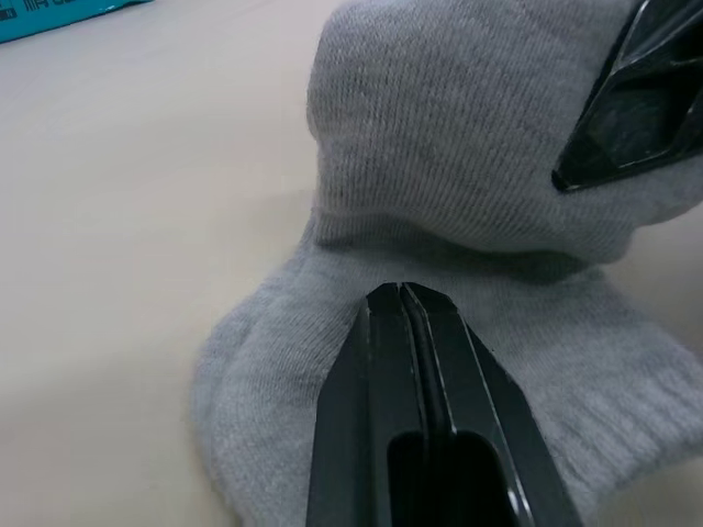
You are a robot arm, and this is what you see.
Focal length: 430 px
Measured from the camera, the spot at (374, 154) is 0.084m away.
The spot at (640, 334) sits 0.086m from the camera.
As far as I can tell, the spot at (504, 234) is 0.085m from the camera.
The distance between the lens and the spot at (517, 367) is 0.086m.
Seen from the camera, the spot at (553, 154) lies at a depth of 0.075m.
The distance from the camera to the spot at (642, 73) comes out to 0.071m.
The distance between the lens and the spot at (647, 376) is 0.076m.
